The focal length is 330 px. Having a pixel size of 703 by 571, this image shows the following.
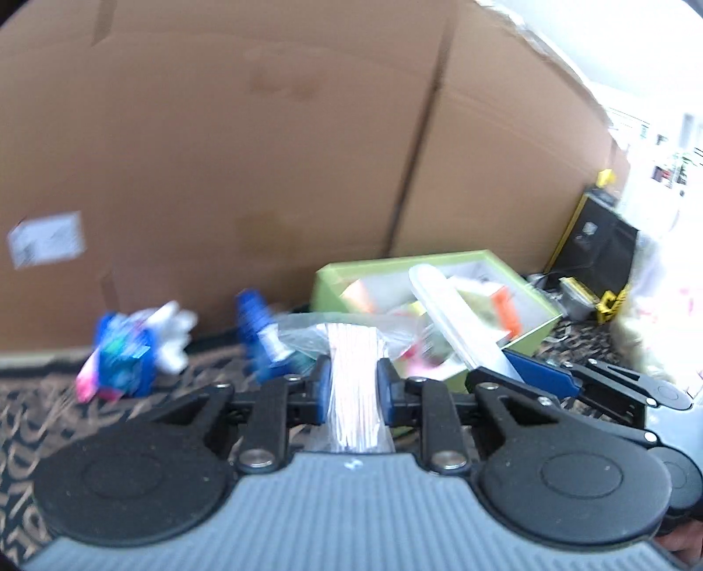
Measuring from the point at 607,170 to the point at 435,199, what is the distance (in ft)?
2.047

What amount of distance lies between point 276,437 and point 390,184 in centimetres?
35.0

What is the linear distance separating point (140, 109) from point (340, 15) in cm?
19.6

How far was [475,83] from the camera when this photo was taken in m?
0.340

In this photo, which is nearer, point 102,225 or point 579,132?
point 102,225

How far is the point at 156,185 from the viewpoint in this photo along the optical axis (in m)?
0.242

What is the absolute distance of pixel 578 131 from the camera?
0.495m

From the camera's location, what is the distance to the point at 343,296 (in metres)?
0.335

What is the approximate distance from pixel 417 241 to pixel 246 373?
0.935 feet

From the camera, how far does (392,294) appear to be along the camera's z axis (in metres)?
0.416

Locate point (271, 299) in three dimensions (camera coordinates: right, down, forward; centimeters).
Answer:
(-9.8, 1.8, 38.3)

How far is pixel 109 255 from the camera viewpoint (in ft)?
0.813

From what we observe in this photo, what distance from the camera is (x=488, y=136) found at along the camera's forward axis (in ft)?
1.307

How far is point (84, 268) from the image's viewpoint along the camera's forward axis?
23.7cm

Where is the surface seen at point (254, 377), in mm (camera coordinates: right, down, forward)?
(-105, 99, 328)

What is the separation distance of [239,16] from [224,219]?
7.61 inches

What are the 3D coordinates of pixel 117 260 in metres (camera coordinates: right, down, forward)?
(-0.226, -0.023, 0.255)

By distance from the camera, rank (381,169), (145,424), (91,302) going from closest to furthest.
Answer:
1. (145,424)
2. (91,302)
3. (381,169)

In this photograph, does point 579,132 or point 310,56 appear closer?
point 310,56

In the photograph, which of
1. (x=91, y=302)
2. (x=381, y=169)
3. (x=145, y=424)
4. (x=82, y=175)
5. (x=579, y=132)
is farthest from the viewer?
(x=579, y=132)

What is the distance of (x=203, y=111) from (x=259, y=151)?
0.068 m

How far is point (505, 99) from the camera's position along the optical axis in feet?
1.226

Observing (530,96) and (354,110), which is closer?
(354,110)
